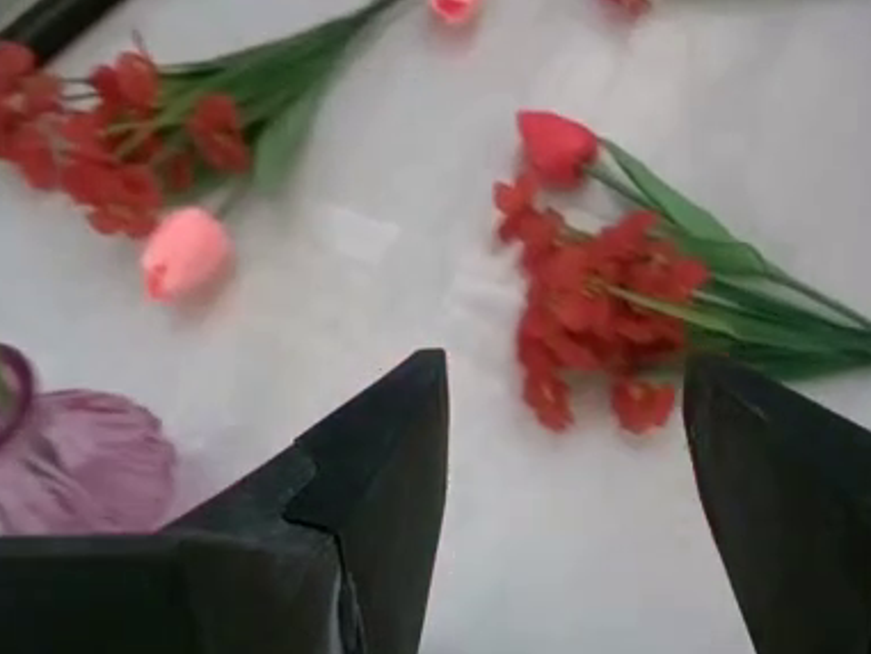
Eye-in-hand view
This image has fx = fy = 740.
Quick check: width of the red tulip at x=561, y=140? 3.7cm.
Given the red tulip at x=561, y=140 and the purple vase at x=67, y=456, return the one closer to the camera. The purple vase.
